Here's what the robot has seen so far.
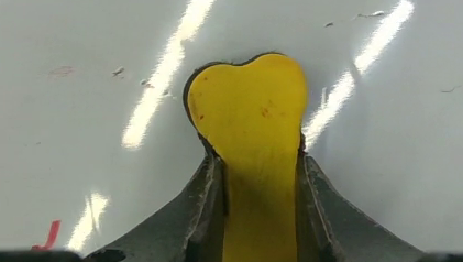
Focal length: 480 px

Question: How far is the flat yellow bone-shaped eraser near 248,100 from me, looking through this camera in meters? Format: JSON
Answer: {"answer_m": 0.141}

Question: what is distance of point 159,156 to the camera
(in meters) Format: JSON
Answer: {"answer_m": 0.168}

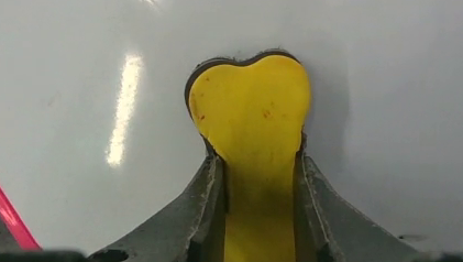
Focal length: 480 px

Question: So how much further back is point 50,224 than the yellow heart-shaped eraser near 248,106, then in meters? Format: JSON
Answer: {"answer_m": 0.043}

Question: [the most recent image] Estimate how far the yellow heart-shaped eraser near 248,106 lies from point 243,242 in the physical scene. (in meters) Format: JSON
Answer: {"answer_m": 0.043}

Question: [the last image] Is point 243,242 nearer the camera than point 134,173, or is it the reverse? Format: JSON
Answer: {"answer": "point 243,242"}

